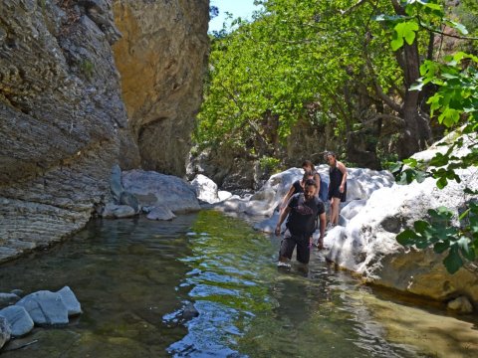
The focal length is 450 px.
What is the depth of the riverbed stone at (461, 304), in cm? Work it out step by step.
Opposite edges: (446, 305), (472, 305)
Real size: about 36.1 cm
Size in the image = 472 - 446 = 26 px
Depth = focal length * real size / size in the image = 450 * 36.1 / 26 = 624.8 cm
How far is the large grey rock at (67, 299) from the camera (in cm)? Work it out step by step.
Opposite edges: (63, 287), (77, 314)
Real size: about 34.2 cm
Size in the image = sqrt((77 - 63)^2 + (314 - 287)^2) = 30 px
Depth = focal length * real size / size in the image = 450 * 34.2 / 30 = 513.0 cm
